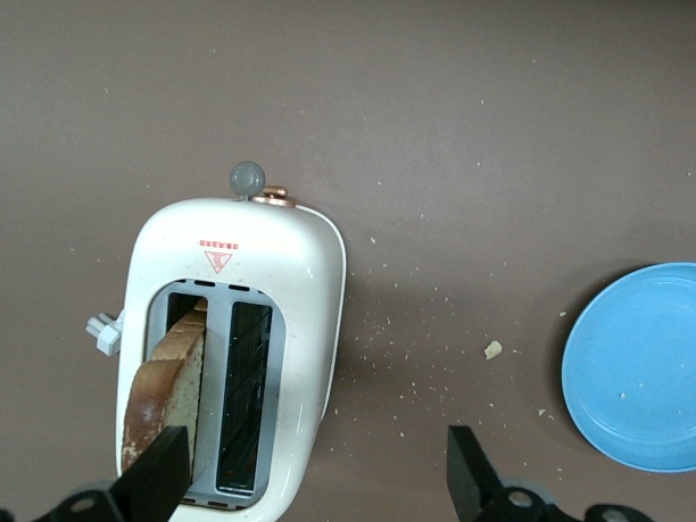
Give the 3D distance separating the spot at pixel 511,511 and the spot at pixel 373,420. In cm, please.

approx. 36.0 cm

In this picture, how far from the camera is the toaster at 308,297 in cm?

approx. 27.0 cm

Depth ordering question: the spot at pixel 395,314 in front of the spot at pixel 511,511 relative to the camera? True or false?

false

